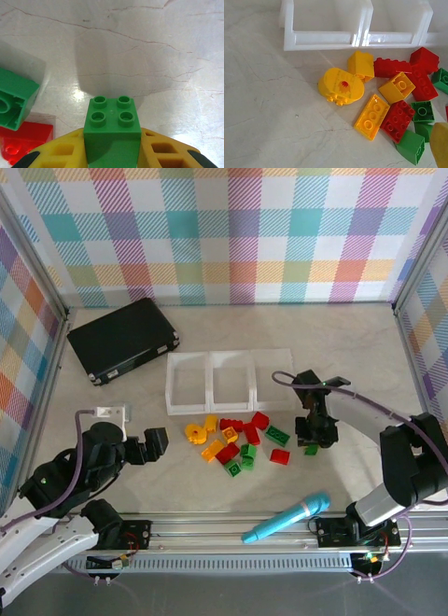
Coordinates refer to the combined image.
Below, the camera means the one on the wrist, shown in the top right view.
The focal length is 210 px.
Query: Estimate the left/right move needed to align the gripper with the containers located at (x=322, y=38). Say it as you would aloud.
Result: three millimetres to the left
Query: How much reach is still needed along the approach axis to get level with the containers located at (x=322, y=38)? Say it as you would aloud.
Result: two hundred twenty-two millimetres
